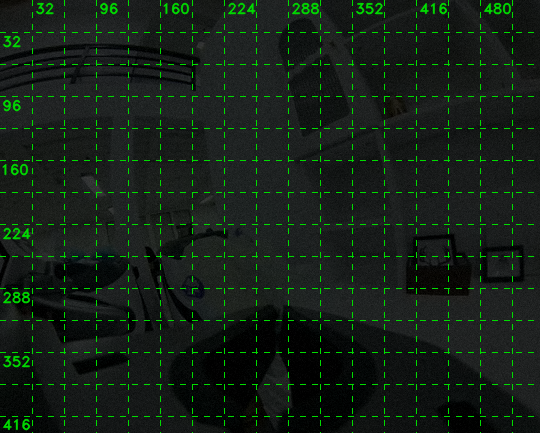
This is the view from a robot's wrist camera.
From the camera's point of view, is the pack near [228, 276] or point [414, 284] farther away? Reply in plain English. Depth comparison of point [414, 284] and the pack near [228, 276]: the farther is point [414, 284].
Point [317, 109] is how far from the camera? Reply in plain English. Judging by eye, point [317, 109] is 48.2 centimeters from the camera.
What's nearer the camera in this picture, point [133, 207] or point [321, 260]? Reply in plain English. Checking point [133, 207] against point [321, 260], the one with less depth is point [321, 260].
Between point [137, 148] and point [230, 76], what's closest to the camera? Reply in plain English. Of point [230, 76] and point [137, 148], the one nearer the lens is point [230, 76].
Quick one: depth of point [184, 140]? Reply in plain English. The depth of point [184, 140] is 242.2 centimeters.
